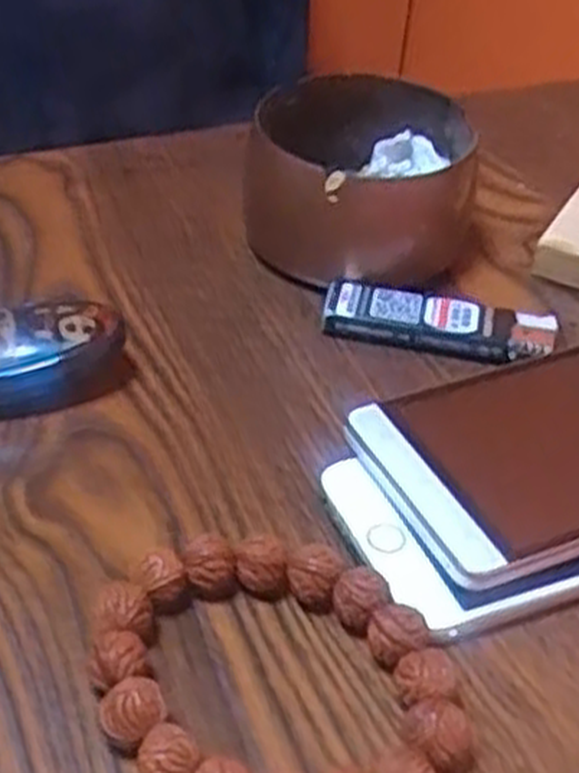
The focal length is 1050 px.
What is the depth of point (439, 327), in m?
0.362
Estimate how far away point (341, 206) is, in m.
0.370
